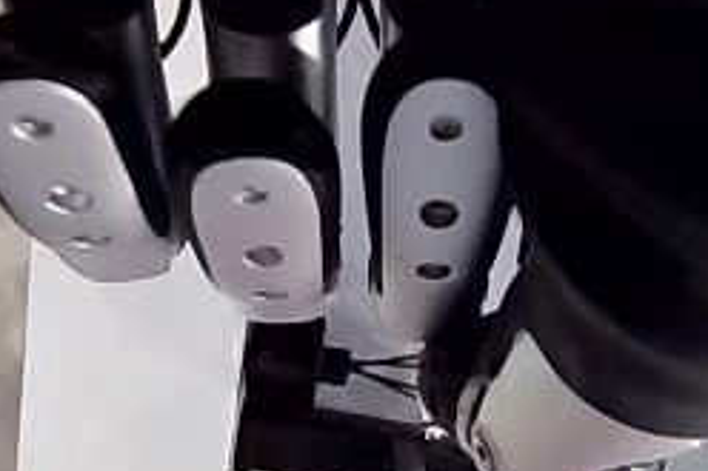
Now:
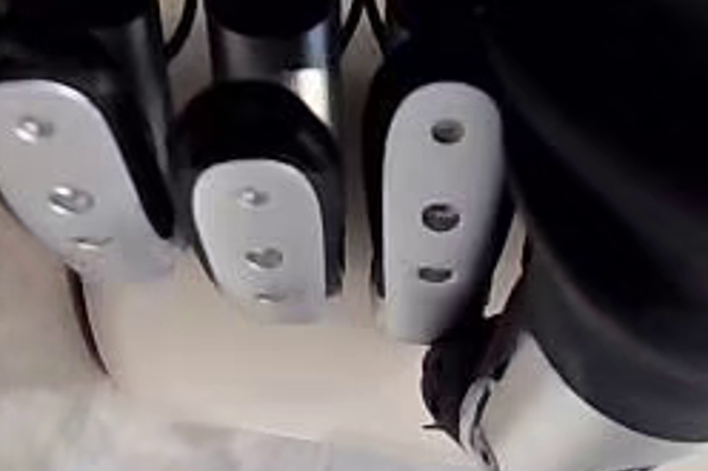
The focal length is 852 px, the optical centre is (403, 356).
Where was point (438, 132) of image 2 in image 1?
on the gripper
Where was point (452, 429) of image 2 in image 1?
on the gripper
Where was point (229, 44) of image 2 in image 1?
on the gripper
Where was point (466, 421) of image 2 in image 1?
on the gripper
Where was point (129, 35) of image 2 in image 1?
on the gripper
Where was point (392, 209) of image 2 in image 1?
on the gripper
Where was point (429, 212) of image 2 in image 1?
on the gripper
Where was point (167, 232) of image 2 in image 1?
on the gripper
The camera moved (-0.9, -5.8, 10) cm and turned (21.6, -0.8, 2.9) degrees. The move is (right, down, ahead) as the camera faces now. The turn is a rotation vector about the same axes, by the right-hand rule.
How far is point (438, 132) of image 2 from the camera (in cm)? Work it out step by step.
In image 1: it moves with the camera, so can't triangulate
Depth by eye ≈ 8.2 cm
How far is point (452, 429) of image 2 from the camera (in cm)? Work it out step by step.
In image 1: it moves with the camera, so can't triangulate
Depth by eye ≈ 11.6 cm
